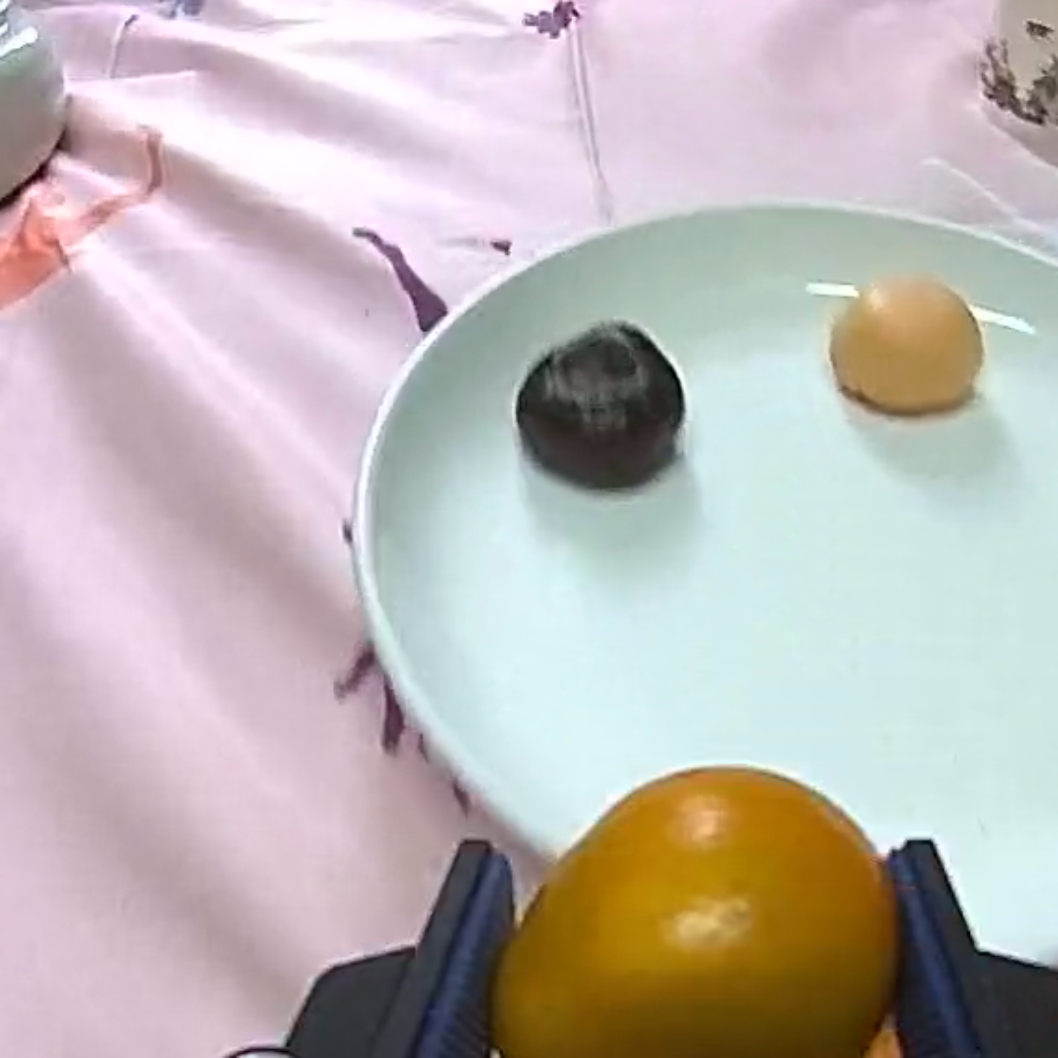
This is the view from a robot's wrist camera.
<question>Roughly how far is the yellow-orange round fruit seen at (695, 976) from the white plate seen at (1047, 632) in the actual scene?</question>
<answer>215 millimetres.</answer>
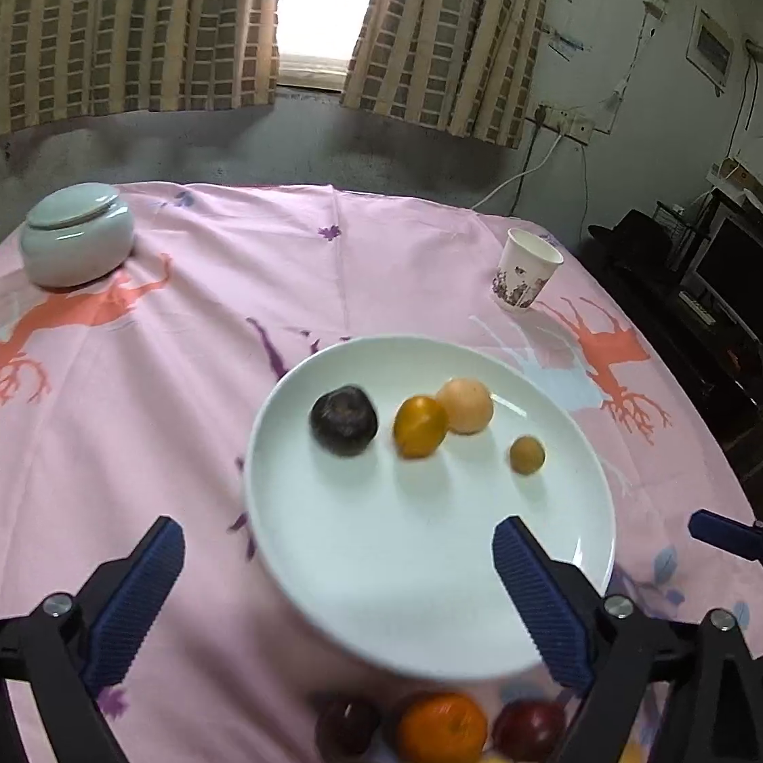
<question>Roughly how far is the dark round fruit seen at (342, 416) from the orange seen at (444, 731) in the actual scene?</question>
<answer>199 millimetres.</answer>
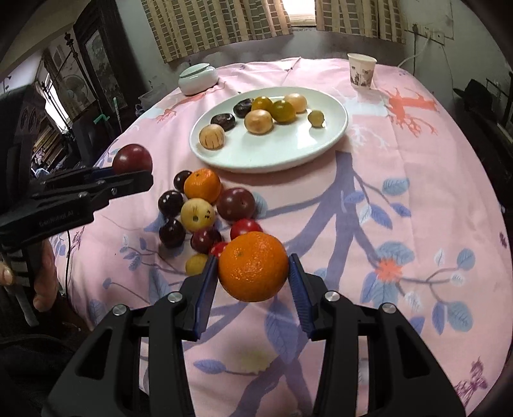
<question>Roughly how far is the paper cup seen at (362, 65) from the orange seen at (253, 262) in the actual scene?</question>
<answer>478 millimetres.</answer>
